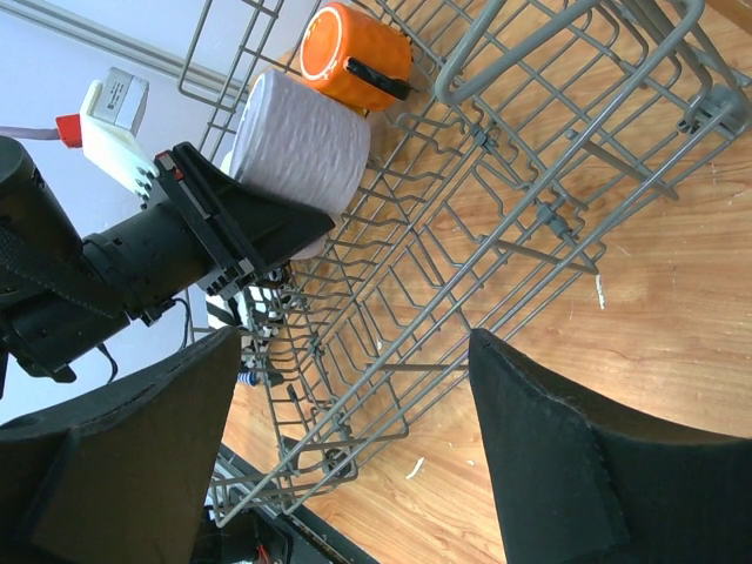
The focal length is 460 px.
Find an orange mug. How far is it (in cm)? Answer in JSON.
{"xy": [356, 59], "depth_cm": 43.6}
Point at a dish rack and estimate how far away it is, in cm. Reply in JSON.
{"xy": [512, 132], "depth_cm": 34.1}
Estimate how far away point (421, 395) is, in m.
0.363
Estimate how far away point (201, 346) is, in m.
0.123
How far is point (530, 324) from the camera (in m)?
0.380
